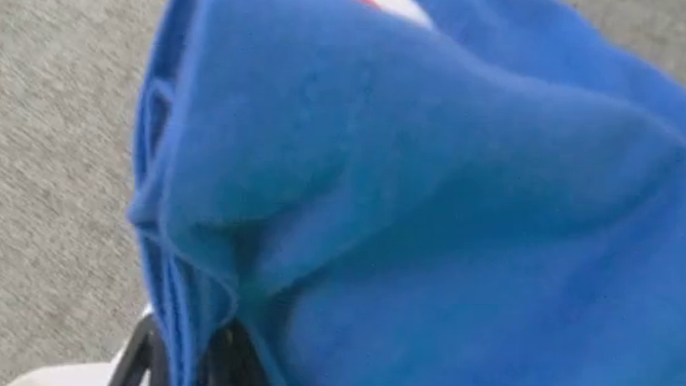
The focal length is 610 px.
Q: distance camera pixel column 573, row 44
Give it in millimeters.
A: 124 millimeters
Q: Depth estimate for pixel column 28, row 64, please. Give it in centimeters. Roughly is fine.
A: 15 centimeters
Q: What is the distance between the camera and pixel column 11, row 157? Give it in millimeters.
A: 144 millimeters
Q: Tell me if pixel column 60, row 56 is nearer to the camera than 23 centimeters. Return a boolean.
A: true
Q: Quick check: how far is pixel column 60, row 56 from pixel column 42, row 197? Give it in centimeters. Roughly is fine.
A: 4 centimeters
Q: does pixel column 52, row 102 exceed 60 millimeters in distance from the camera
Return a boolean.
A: true
